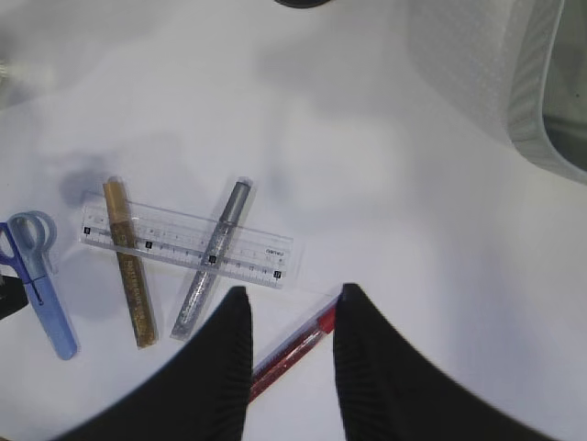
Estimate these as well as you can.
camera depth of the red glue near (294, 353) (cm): 33.5
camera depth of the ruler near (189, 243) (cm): 34.4
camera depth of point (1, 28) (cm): 36.9
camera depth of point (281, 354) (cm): 33.8
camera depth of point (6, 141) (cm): 37.2
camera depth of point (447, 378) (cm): 7.7
